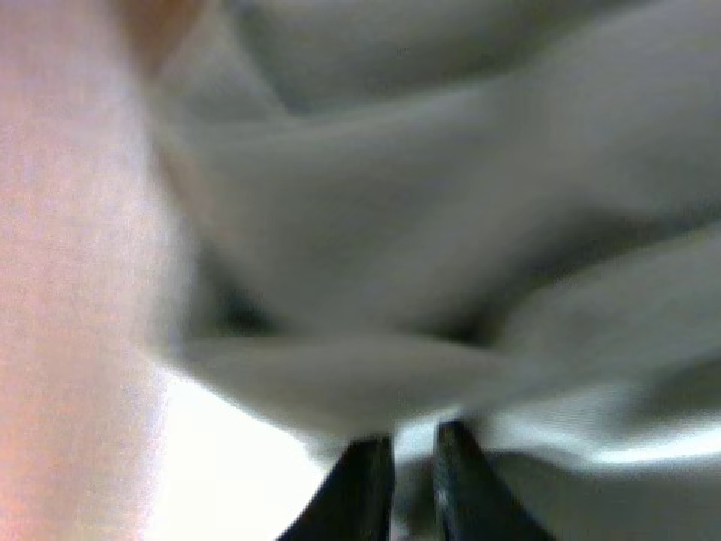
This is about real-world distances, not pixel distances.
point-to-point distance point [99, 408]–point [476, 499] = 0.08 metres
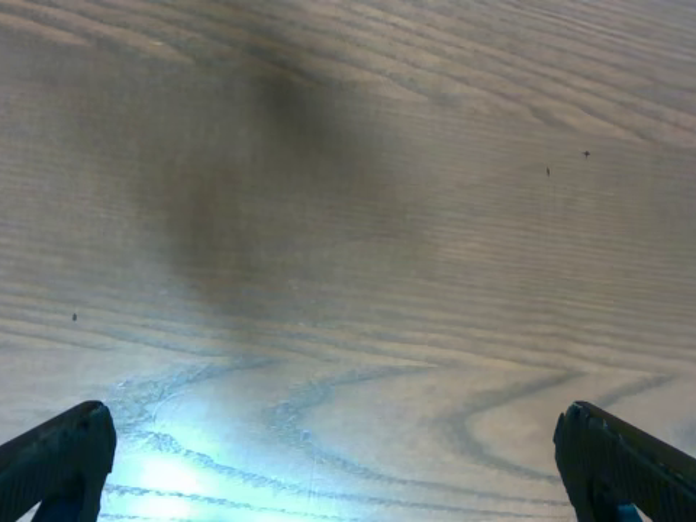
point-to-point distance point [103, 409]–point [422, 469] = 0.25 metres
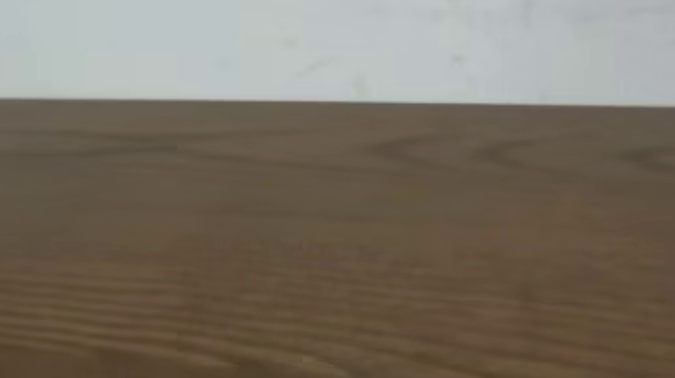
point-to-point distance point [69, 297]–point [516, 149] = 0.35 metres
